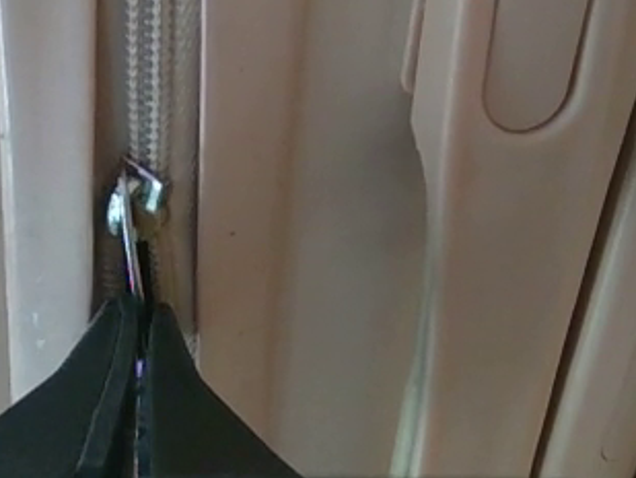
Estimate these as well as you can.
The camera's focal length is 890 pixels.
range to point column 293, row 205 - 6 inches
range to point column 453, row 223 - 6 inches
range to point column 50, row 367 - 6 inches
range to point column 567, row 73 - 5 inches
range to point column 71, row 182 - 5 inches
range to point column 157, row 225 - 5 inches
